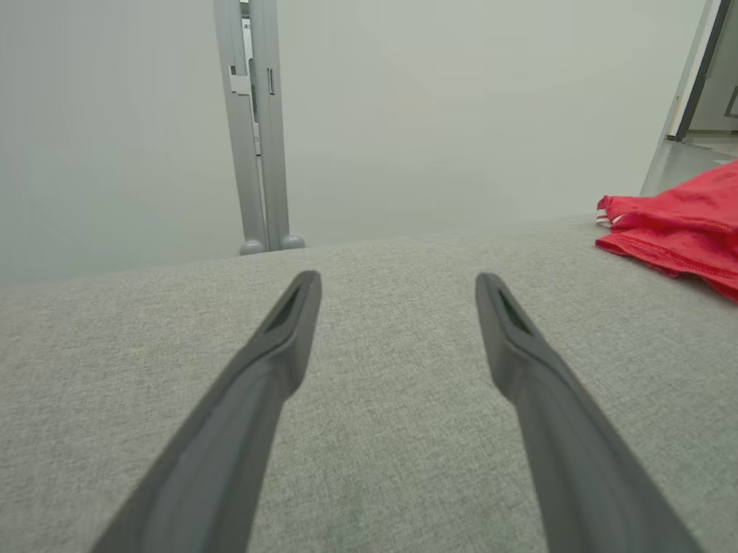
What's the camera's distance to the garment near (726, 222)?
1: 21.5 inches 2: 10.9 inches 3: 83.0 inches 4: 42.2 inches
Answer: 2
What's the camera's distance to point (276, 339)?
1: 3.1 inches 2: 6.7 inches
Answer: 1
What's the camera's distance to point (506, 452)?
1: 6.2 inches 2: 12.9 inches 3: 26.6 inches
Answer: 1
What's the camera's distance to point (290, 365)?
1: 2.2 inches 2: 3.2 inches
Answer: 2
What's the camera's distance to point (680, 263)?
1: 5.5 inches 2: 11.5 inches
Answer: 2
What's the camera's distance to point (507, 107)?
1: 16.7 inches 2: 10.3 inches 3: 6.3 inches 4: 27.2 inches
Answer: 4
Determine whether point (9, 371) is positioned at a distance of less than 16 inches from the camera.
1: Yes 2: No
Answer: 1
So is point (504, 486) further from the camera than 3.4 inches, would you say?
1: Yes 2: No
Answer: 1
